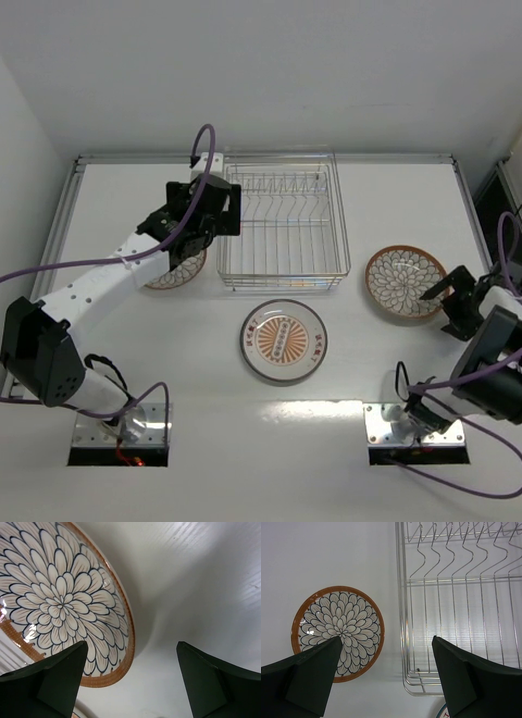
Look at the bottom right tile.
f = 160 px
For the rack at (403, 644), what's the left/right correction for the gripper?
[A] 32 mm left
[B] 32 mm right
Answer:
B
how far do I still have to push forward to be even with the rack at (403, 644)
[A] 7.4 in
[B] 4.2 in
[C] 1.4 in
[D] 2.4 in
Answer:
B
